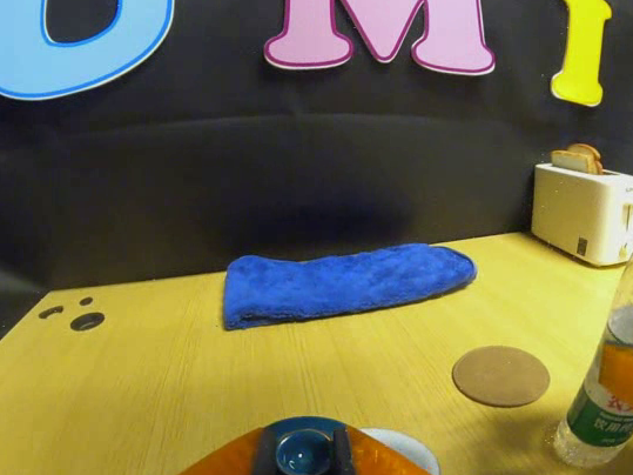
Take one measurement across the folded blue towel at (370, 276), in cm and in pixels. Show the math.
Actual size ≈ 33.5 cm
Edge pixels: (224, 294), (474, 264)
Size in the image = sqrt((474 - 224)^2 + (294 - 264)^2) = 252 px
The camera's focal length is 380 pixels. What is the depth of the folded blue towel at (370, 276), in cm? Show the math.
Depth = focal length * actual size / size in the image = 380 * 33.5 / 252 = 50.5 cm
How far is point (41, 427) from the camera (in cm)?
27.1
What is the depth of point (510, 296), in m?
0.433
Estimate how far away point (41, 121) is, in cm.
38.7
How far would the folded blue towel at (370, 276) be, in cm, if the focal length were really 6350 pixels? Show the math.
Depth = focal length * actual size / size in the image = 6350 * 33.5 / 252 = 844.1 cm
